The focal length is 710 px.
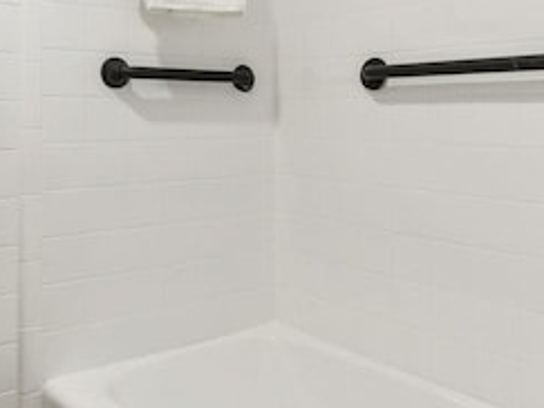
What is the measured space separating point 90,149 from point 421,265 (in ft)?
2.69

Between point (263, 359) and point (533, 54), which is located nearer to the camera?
point (533, 54)

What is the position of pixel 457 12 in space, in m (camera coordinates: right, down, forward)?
(0.40, -0.42, 1.54)

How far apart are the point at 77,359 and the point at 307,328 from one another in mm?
626

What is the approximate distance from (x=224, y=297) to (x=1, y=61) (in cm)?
86

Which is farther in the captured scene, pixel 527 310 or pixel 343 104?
pixel 343 104

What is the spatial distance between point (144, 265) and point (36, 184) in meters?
0.35

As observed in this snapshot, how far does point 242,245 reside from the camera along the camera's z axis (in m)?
1.99

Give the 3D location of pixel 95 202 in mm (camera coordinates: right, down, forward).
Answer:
(-427, -6, 1698)

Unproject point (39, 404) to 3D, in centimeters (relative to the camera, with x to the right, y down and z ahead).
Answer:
(-54, 46, 168)

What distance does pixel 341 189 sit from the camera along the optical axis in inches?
72.8

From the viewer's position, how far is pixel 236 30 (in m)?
1.90

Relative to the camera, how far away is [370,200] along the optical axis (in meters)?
1.78

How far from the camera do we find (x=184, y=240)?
1871 millimetres

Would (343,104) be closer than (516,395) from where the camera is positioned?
No

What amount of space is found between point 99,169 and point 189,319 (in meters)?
0.48

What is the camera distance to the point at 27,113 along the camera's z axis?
5.16ft

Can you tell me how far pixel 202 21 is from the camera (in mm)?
1821

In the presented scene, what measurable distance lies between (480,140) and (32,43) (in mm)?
1009

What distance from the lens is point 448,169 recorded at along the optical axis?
5.23 ft

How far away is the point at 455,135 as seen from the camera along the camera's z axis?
1.58m
